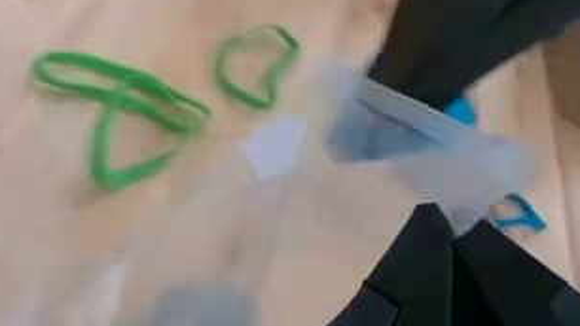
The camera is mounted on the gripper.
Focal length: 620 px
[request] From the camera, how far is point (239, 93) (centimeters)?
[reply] Approx. 33.8cm
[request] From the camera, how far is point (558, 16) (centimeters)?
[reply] Approx. 13.2cm
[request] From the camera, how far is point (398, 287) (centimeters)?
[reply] Approx. 7.1cm
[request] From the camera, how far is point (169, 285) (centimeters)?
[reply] Approx. 26.6cm
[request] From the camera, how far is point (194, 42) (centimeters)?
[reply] Approx. 34.4cm
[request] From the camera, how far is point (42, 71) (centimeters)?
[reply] Approx. 28.7cm
